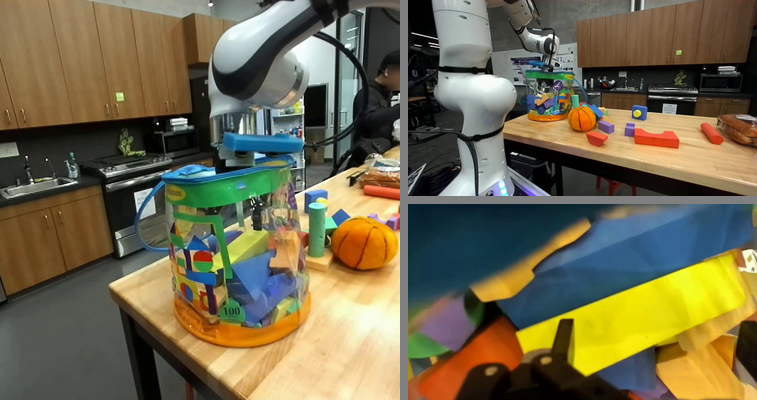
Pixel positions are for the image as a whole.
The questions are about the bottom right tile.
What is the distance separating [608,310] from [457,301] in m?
0.089

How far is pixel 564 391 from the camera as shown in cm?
9.2

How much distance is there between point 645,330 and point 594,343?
3.3 centimetres

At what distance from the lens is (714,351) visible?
0.244 metres

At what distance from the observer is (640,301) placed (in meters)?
0.180

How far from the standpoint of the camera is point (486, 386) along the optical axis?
0.099m

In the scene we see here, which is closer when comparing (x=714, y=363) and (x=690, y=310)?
(x=690, y=310)

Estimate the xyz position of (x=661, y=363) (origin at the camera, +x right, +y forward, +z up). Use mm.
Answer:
(65, 241, -51)

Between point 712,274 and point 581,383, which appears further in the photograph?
point 712,274

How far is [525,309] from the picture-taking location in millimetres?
200

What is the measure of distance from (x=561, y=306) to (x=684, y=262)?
0.283 feet

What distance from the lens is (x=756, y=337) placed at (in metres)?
0.136

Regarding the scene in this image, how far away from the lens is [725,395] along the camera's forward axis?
238mm

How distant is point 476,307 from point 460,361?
5.6 centimetres

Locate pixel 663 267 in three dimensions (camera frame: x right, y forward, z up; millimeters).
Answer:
(53, 192, 22)

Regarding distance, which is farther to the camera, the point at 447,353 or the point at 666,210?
the point at 447,353

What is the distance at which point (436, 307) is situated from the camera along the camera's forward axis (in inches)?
6.96
